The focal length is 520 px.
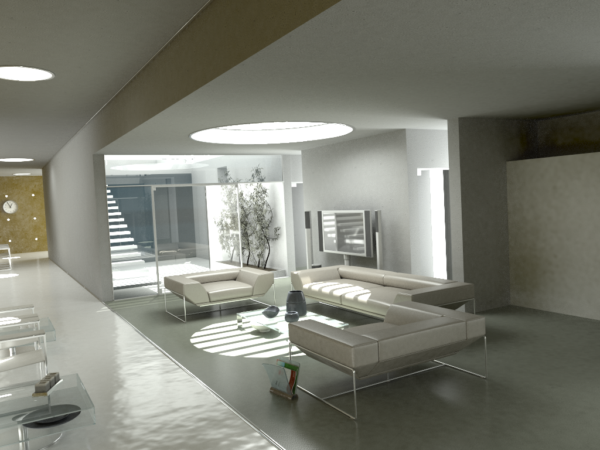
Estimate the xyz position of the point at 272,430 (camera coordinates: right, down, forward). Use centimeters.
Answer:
(-21, 153, 386)

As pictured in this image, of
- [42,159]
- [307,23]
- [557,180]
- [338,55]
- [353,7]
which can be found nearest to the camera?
[353,7]

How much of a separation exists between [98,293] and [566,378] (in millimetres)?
8124

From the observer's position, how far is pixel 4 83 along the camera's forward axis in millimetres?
6370

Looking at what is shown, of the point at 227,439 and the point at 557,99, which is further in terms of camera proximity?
the point at 557,99

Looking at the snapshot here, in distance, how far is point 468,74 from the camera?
4445mm

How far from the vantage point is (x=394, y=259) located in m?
8.37

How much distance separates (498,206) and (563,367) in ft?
10.0

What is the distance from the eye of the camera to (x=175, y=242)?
1017 centimetres

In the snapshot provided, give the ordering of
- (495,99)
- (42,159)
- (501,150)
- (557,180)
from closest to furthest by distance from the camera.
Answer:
(495,99) → (557,180) → (501,150) → (42,159)

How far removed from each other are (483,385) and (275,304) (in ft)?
14.7

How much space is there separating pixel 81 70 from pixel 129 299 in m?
4.91

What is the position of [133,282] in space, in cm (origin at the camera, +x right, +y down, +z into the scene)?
(-314, 108, 981)

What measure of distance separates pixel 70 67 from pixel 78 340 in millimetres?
3440

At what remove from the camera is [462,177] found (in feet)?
23.3

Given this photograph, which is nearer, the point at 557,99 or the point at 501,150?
the point at 557,99

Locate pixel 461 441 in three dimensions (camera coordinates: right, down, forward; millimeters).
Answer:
(1102, 1477, 3546)

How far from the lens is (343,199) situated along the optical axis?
9487 mm

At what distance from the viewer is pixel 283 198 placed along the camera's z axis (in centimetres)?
1145

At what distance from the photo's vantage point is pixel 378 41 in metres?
3.37

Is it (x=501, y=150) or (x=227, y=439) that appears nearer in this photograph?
(x=227, y=439)

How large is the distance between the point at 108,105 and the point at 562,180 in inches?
257

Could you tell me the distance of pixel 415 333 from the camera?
423cm
